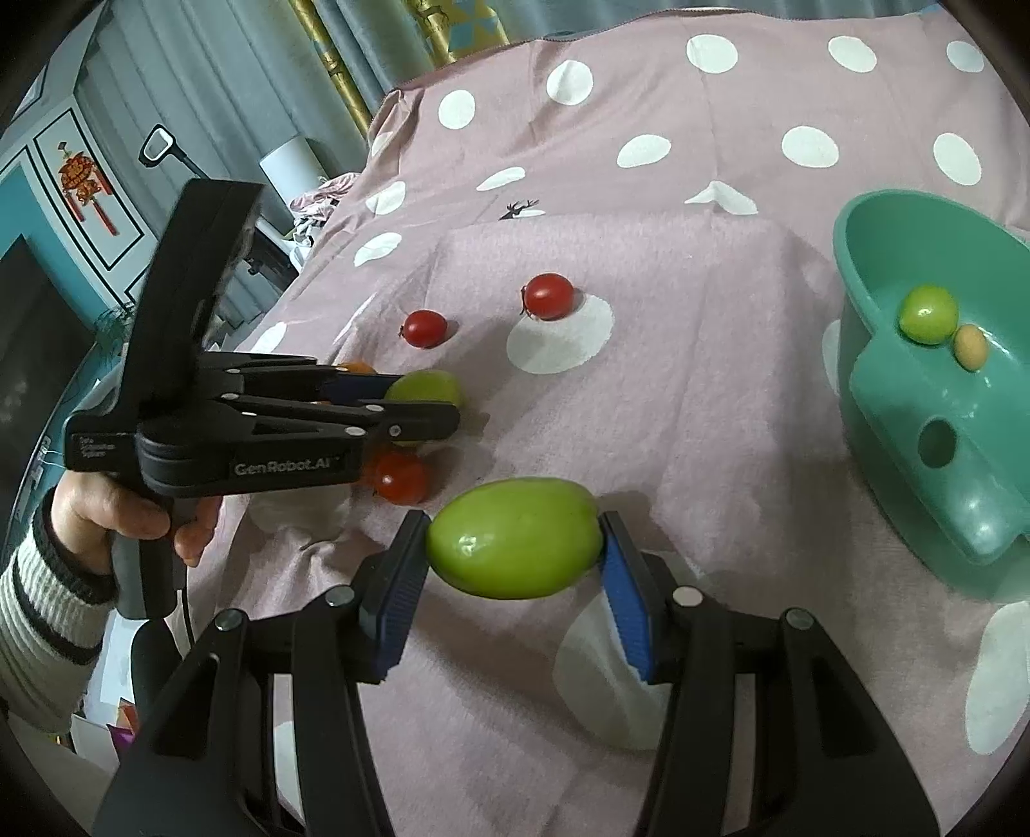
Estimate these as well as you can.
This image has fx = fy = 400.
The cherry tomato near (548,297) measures 3.3 centimeters across.
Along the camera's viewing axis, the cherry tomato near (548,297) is 23.4 centimeters out.
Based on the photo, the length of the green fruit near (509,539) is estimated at 4.8 centimeters.
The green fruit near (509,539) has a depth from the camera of 9.7 centimeters.
